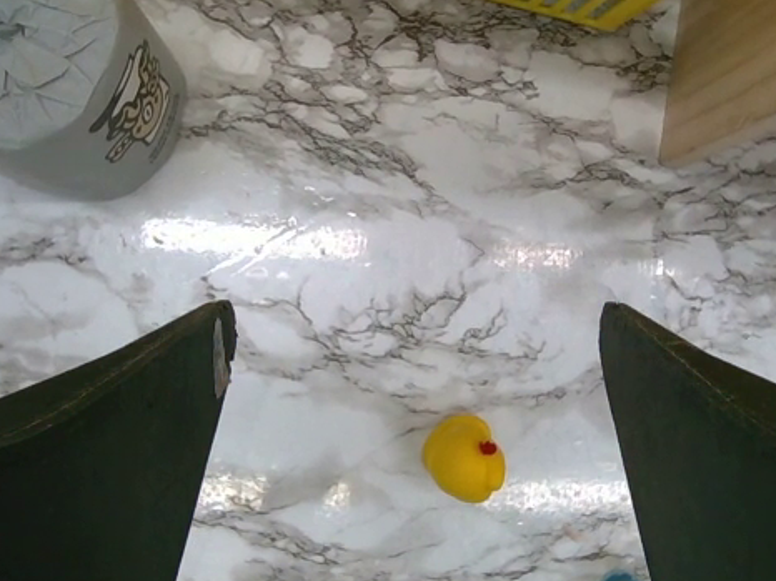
Prompt: What is the depth value of the yellow toy @ (x=462, y=455) (millimetres)?
Response: 323

Prompt: To pick up the yellow toy @ (x=462, y=455), how wide is it across (millimetres)?
Response: 35

Prompt: The yellow toy @ (x=462, y=455) from the grey paper-wrapped roll @ (x=40, y=72), distance (millimetres)?
Response: 250

Prompt: What depth does the camera see the grey paper-wrapped roll at (millimetres)?
Response: 252

